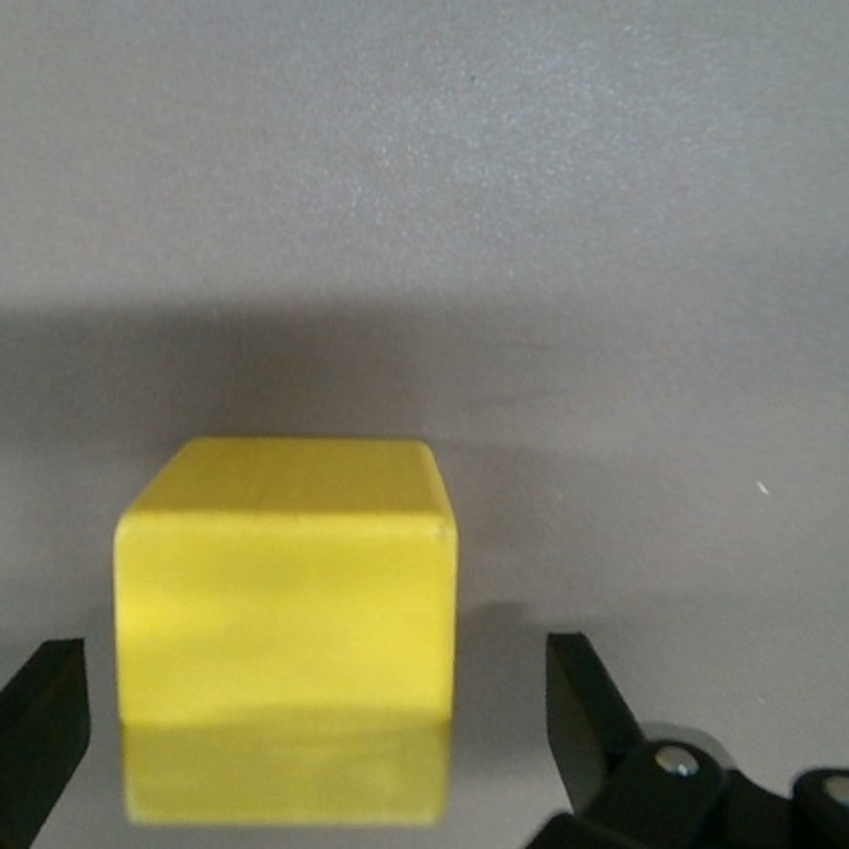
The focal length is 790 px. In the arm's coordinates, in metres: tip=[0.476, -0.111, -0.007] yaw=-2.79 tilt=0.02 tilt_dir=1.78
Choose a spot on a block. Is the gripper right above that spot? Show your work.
Block: pixel (286, 657)
Spot straight below the gripper: (317, 651)
Gap right in the image ≈ -0.002 m
Gap up in the image ≈ 0.021 m
Image right, in the arm's axes = (cos(yaw), sin(yaw)) = (cos(-2.79), sin(-2.79)) = (-0.939, -0.344)
Image up, in the arm's axes = (-sin(yaw), cos(yaw)) = (0.344, -0.939)
Move = gap right × image right + gap up × image up = -0.002 × (-0.939, -0.344) + 0.021 × (0.344, -0.939) = (0.009, -0.019) m
Goal = tip + move = (0.476, -0.111) + (0.009, -0.019) = (0.485, -0.130) m
Distance to move = √(0.009² + (-0.019)²) = 0.021 m
Lined up (within 0.02 m)? 0.021 ≥ 0.02, so no
